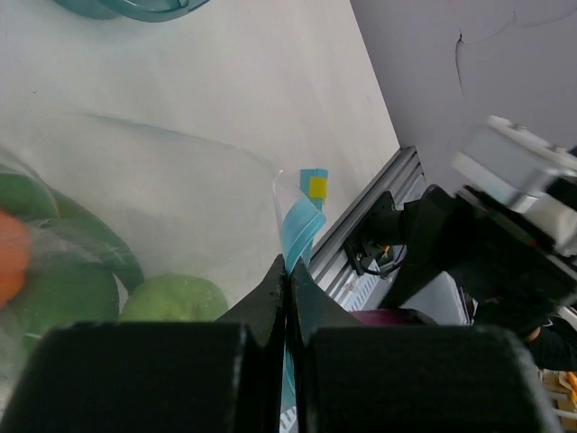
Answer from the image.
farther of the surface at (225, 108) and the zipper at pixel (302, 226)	surface at (225, 108)
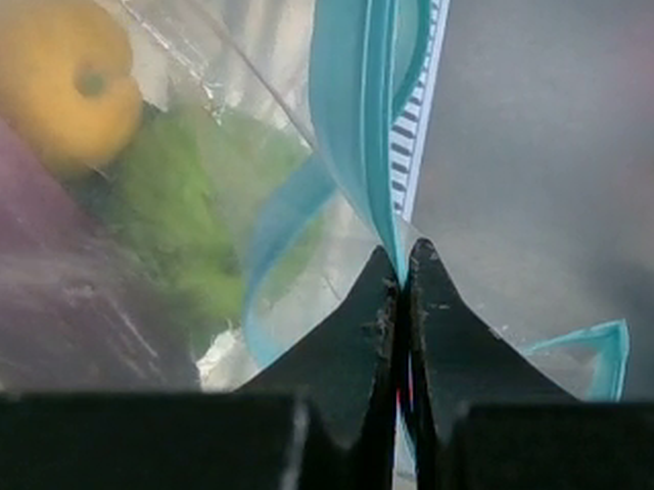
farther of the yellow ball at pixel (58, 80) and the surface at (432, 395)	yellow ball at pixel (58, 80)
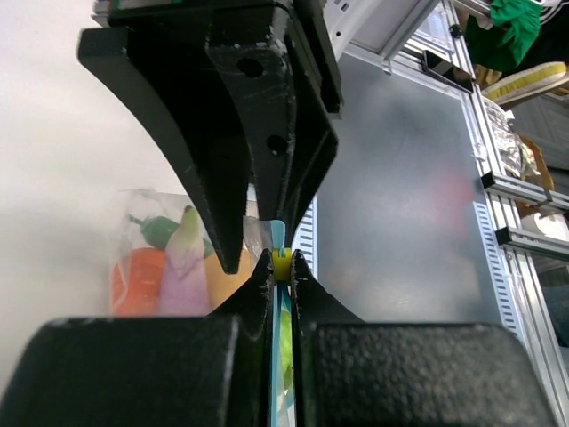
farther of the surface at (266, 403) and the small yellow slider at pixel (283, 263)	small yellow slider at pixel (283, 263)
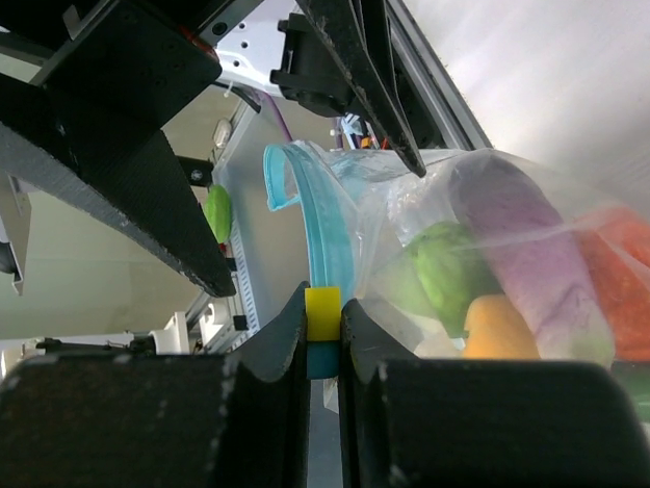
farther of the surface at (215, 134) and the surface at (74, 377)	surface at (215, 134)
